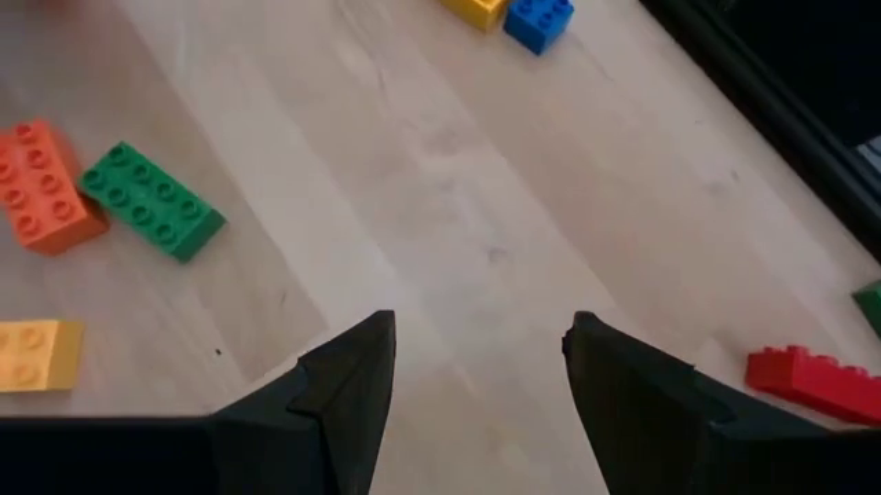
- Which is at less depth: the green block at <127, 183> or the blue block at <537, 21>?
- the green block
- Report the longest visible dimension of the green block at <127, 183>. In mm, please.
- 67 mm
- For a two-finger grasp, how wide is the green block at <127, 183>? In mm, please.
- 30 mm
